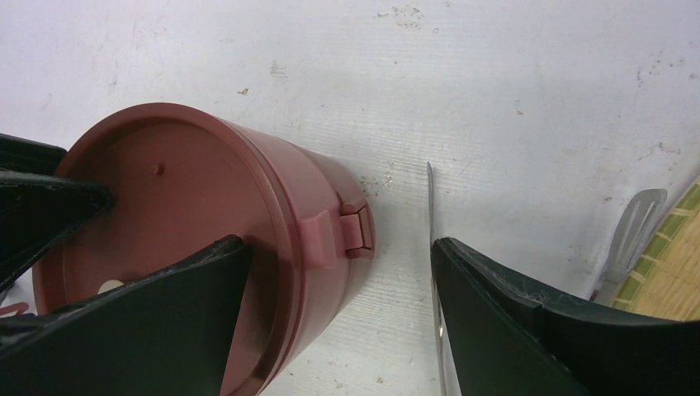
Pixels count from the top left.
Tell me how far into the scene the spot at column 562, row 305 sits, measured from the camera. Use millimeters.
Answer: 76 mm.
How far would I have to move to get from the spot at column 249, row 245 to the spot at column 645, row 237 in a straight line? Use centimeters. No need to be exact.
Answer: 25 cm.
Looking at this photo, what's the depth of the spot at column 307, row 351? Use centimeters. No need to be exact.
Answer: 32 cm.
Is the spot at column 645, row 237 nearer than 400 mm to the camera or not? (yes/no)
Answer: Yes.
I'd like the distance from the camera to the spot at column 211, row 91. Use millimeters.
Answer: 346 mm.
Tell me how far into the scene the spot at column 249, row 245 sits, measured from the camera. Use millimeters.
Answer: 147 mm.
